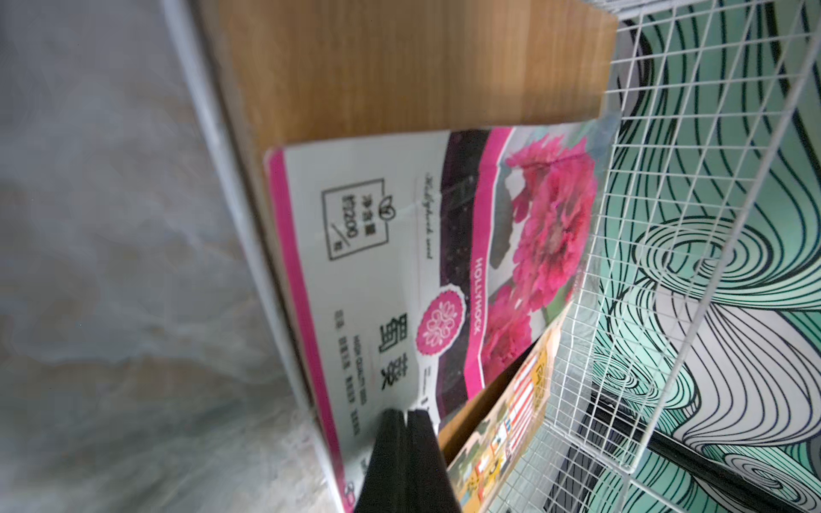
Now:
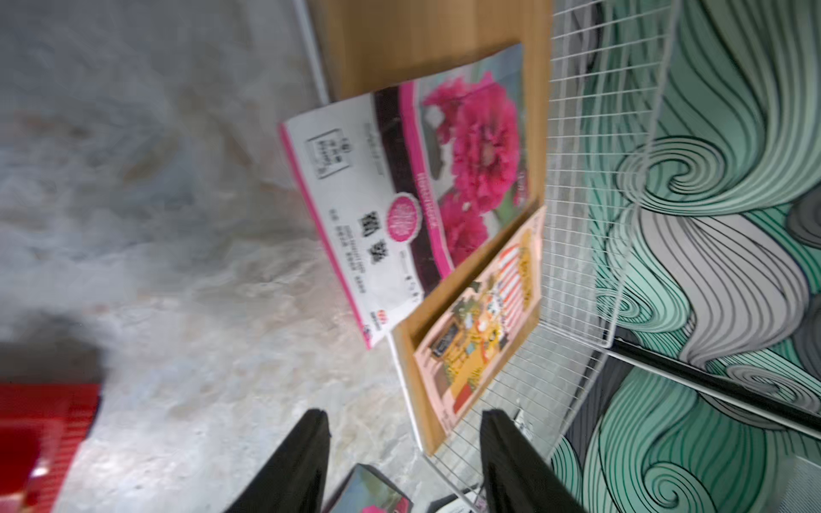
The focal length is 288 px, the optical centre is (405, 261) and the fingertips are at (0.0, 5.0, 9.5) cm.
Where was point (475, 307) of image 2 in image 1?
[479, 451]
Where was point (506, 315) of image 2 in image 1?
[513, 435]
